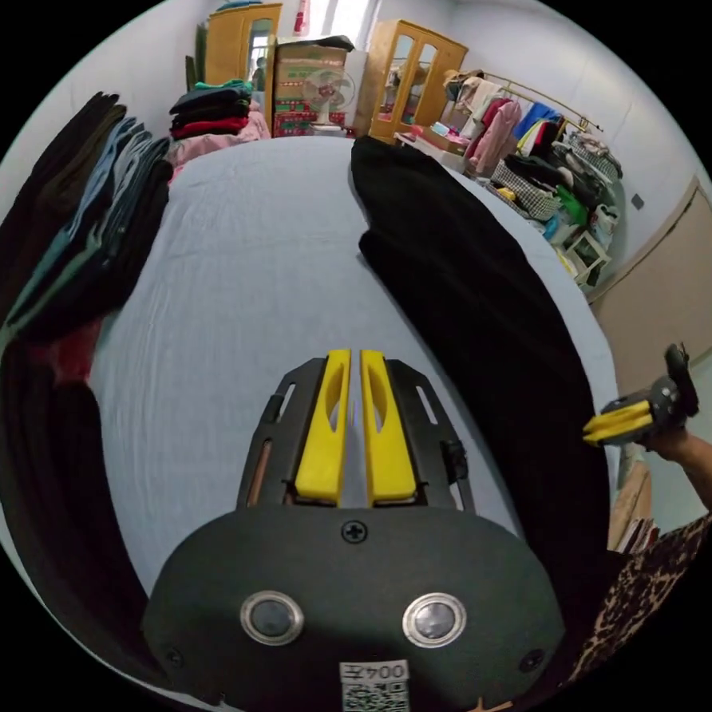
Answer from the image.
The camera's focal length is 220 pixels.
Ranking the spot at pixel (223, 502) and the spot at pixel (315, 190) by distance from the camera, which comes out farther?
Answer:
The spot at pixel (315, 190), it's more distant.
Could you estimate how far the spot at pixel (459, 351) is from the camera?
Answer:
That's 0.229 m.
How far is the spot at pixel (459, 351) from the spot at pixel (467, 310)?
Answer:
0.062 m or so.
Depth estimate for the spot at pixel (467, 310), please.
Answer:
Looks like 0.254 m.
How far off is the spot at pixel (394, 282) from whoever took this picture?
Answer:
0.252 m or so.
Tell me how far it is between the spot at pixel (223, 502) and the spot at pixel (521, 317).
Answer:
It comes to 0.415 m.
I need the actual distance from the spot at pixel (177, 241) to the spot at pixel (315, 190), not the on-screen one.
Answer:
The distance is about 0.241 m.
